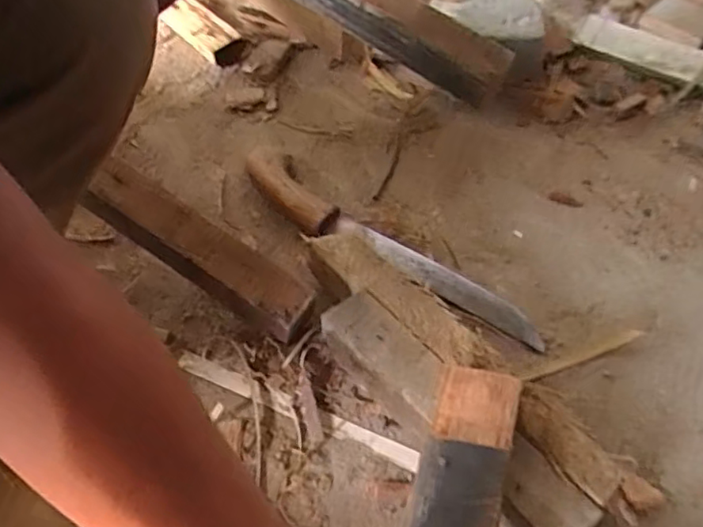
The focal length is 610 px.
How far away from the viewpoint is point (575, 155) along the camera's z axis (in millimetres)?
665

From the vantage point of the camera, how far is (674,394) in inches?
19.82

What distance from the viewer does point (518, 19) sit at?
27.56 inches

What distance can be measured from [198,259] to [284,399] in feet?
0.460

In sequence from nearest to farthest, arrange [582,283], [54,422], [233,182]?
[54,422]
[582,283]
[233,182]

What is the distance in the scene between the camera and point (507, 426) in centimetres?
40.6

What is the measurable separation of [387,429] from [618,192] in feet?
1.142

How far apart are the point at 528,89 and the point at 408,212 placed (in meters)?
0.220

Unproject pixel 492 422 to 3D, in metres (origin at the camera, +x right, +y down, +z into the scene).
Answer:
(0.097, 0.110, 0.408)

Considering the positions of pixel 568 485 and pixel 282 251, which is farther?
pixel 282 251

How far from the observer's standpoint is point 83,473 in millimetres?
211

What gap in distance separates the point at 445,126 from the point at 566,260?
223 millimetres

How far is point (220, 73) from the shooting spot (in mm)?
779

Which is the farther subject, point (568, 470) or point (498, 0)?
point (498, 0)

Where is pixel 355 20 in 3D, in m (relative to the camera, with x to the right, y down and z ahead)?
(0.005, -0.260, 0.677)

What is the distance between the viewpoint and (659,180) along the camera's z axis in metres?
0.636

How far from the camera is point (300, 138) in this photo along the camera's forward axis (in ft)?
2.339

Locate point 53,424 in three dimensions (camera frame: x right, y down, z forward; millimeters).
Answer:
(-100, 55, 202)

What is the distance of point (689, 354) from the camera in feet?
1.712

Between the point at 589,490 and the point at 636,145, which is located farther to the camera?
the point at 636,145

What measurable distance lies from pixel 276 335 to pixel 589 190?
1.174 ft

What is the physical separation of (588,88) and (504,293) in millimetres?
302

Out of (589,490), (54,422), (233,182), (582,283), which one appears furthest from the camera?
(233,182)
